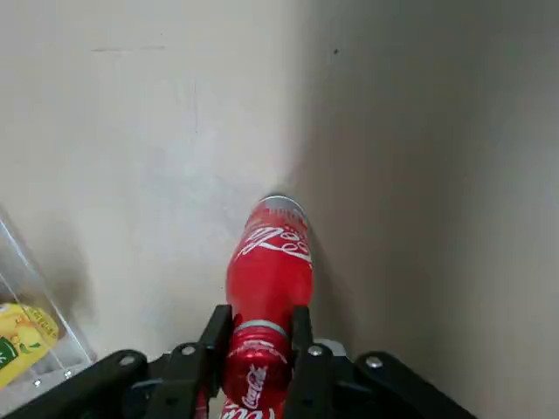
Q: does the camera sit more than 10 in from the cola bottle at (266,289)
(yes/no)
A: No
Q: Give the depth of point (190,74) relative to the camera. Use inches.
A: 10.7 in.
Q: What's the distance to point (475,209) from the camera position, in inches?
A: It's 11.2 in away.
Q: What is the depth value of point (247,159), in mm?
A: Point (247,159) sits about 289 mm away.
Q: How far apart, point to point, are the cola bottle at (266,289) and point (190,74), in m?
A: Roughly 0.198 m.
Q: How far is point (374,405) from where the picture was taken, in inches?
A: 3.8 in from the camera.
